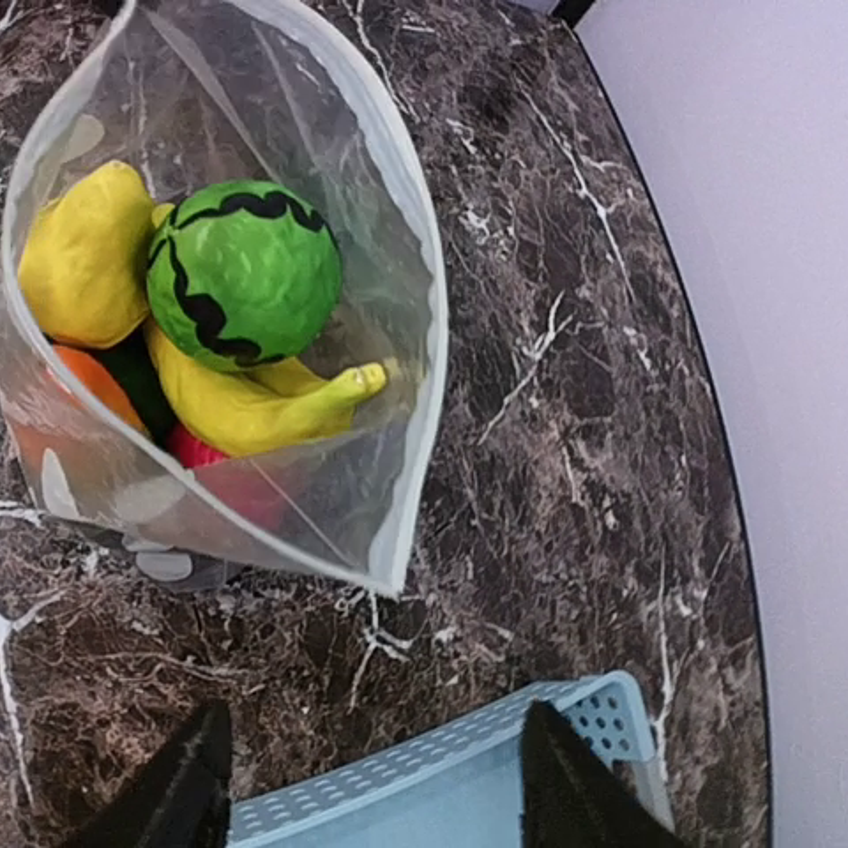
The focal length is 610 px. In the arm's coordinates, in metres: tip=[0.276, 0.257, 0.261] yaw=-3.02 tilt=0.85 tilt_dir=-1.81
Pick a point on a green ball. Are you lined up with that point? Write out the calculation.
Green ball: pixel (244, 260)
Spot straight below the gripper: (215, 657)
Offset right in the image ≈ -0.018 m (as if seen from straight overhead; perspective puts the point's pixel right of the landing spot)
Offset up in the image ≈ 0.141 m
Image right, in the arm's axes = (cos(yaw), sin(yaw)) = (cos(-3.02), sin(-3.02)) = (-0.993, -0.121)
Image up, in the arm's axes = (-sin(yaw), cos(yaw)) = (0.121, -0.993)
Move = offset right × image right + offset up × image up = -0.018 × (-0.993, -0.121) + 0.141 × (0.121, -0.993) = (0.035, -0.138) m
Goal = tip + move = (0.276, 0.257) + (0.035, -0.138) = (0.311, 0.119) m
Length of the move = √(0.035² + (-0.138)²) = 0.142 m
Lined up (within 0.02 m)? 0.142 ≥ 0.02, so no
